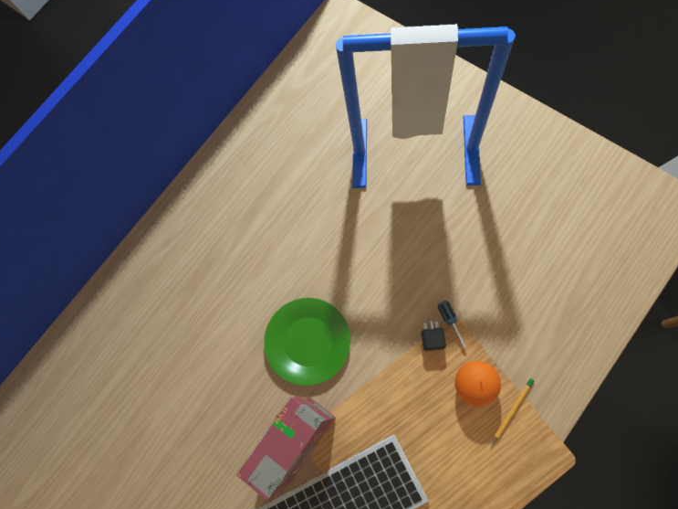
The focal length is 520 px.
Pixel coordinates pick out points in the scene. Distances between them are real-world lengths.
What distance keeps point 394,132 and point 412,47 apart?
240 millimetres

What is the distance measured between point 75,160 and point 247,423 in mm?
582

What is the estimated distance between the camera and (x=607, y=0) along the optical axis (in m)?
2.12

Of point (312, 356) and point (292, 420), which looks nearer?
point (292, 420)

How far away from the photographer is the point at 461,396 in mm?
951

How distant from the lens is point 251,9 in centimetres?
106.9

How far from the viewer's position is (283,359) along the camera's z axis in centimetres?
104.2

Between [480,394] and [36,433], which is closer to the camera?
[480,394]

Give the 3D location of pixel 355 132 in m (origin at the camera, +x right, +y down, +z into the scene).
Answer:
(0.032, -0.239, 1.035)

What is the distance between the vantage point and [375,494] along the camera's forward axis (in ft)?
3.12

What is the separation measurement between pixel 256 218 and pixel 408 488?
61.8cm

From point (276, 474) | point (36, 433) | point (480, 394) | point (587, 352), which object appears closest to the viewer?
point (276, 474)

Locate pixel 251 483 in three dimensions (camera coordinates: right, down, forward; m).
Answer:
(-0.137, 0.359, 0.815)

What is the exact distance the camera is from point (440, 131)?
1008 mm

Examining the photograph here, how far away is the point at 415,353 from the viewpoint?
3.369 feet

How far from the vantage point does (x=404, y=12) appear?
7.225ft

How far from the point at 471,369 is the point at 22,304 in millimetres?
865
